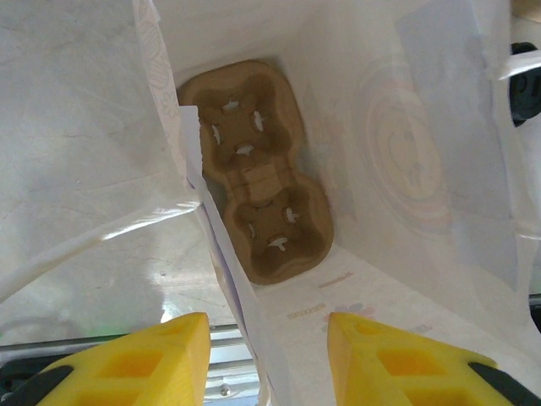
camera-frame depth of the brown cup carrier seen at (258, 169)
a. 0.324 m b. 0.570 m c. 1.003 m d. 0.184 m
a
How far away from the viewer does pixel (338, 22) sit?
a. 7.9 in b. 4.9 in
a
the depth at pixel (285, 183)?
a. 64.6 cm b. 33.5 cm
b
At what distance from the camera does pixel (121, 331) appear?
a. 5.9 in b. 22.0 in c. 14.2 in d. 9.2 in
c
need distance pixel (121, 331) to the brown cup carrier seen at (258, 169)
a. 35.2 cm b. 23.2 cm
b
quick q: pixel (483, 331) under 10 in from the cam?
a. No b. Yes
b
